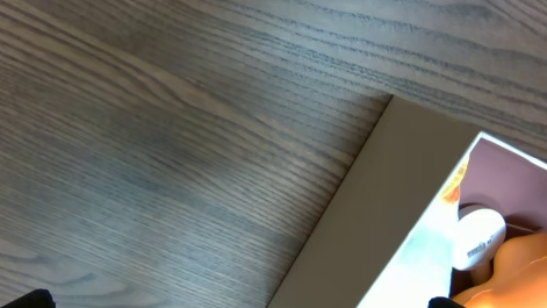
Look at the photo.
Seen from the camera, pixel [330, 223] lies at a depth of 26 cm.
Along the camera's viewing axis, pixel [203, 74] is 24 cm out.
As the crow flies, pixel [441, 274] to pixel [461, 263] is 7 cm.
